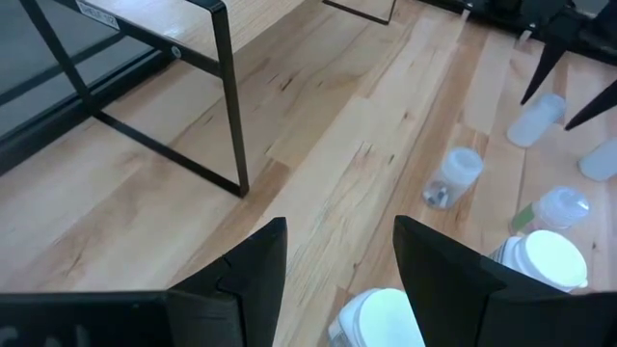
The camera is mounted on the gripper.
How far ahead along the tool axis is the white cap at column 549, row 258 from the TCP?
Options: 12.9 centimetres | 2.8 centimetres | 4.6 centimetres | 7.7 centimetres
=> 7.7 centimetres
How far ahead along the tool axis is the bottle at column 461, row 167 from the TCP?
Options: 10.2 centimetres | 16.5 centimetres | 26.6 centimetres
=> 16.5 centimetres
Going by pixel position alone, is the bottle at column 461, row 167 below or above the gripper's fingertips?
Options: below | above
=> above
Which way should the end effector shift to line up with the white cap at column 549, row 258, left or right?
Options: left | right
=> right
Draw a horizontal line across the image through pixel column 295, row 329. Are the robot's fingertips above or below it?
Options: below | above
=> above
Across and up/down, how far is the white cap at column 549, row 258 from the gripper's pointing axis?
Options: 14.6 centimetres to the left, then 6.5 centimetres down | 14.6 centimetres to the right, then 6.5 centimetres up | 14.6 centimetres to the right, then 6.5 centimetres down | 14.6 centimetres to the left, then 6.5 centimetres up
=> 14.6 centimetres to the right, then 6.5 centimetres down
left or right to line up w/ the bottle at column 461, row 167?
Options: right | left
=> right
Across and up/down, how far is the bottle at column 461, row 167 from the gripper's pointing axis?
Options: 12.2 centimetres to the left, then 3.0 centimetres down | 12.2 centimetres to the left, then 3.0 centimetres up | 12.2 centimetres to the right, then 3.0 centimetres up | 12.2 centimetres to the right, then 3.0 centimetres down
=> 12.2 centimetres to the right, then 3.0 centimetres down
